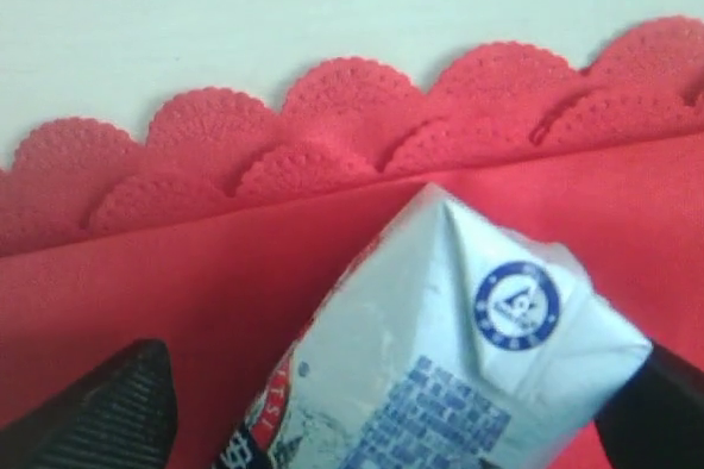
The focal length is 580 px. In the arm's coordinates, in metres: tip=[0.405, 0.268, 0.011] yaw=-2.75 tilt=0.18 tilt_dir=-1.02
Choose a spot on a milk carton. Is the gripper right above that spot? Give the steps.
Milk carton: at (439, 392)
Where the gripper would land: (383, 378)
Gap right in the picture ≈ 0.009 m
Gap up in the picture ≈ 0.009 m (as if seen from straight overhead; perspective puts the point's pixel below the landing spot)
Picture right, in the arm's axes = (cos(yaw), sin(yaw)) = (cos(-2.75), sin(-2.75)) = (-0.924, -0.382)
Picture up, in the arm's axes = (-sin(yaw), cos(yaw)) = (0.382, -0.924)
Move = gap right × picture right + gap up × picture up = 0.009 × (-0.924, -0.382) + 0.009 × (0.382, -0.924) = (-0.005, -0.012) m
Goal = tip + move = (0.405, 0.268) + (-0.005, -0.012) = (0.400, 0.256) m
Length of the move = √((-0.005)² + (-0.012)²) = 0.013 m
Lined up (within 0.02 m)? 0.013 < 0.02, so yes
